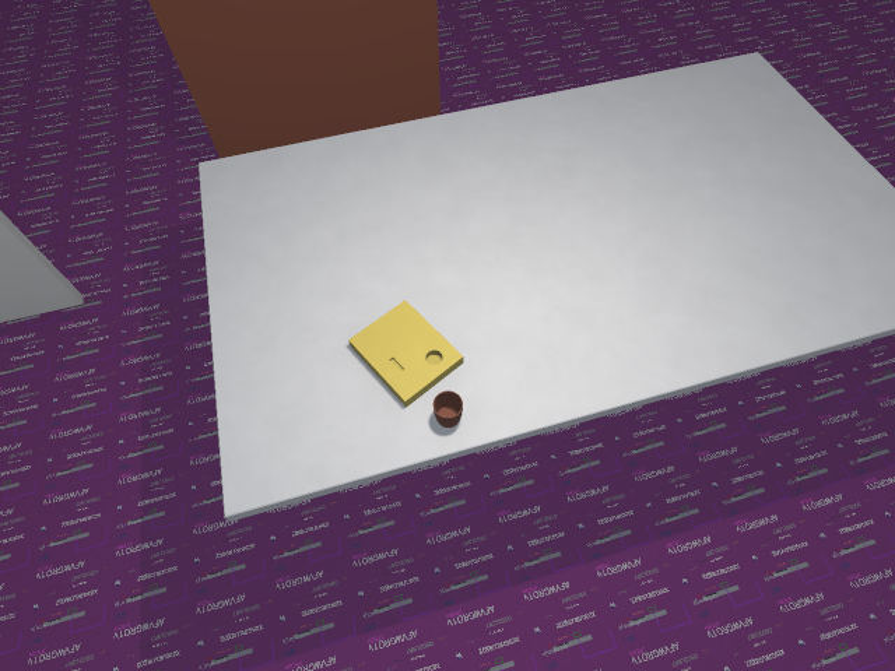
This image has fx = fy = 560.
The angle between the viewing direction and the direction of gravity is 32°.
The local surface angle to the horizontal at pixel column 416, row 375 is 0°.
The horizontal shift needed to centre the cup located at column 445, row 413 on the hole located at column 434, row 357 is 0.109m.
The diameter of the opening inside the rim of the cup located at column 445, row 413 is 0.047m.
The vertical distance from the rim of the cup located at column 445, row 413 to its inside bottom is 0.050m.
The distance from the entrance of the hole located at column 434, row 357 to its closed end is 0.017m.
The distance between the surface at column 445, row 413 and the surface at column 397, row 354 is 0.139m.
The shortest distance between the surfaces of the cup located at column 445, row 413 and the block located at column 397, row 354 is 0.039m.
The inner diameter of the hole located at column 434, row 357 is 0.031m.
